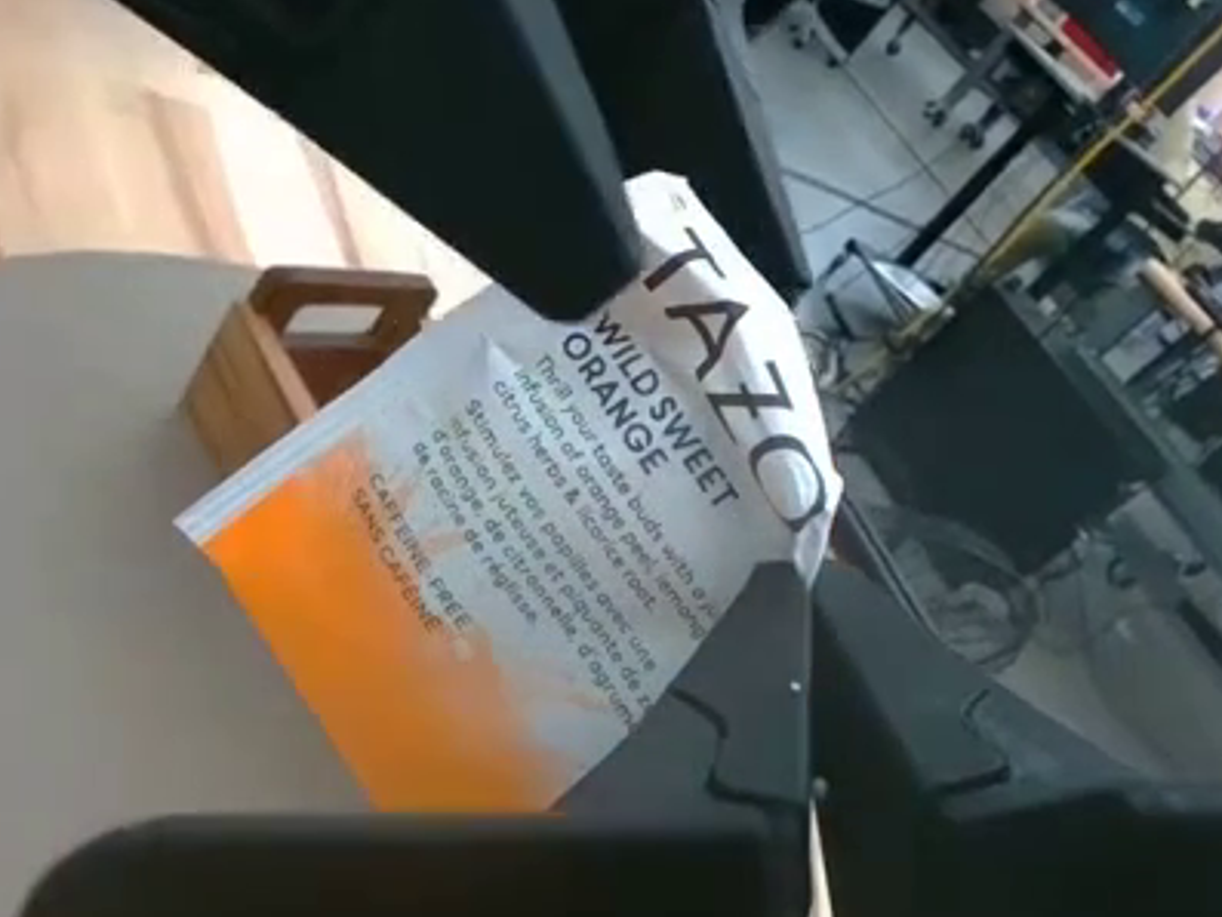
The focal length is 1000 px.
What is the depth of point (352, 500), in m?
0.120
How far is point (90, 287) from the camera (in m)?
0.351
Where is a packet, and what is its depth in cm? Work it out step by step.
Pixel: (490, 540)
Opposite edges: (309, 702), (795, 334)
Size in the image = sqrt((795 - 309)^2 + (702 - 334)^2) = 610 px
Real size: about 7.3 cm
Distance = focal length * real size / size in the image = 1000 * 7.3 / 610 = 12.0 cm
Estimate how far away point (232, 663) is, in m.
0.294
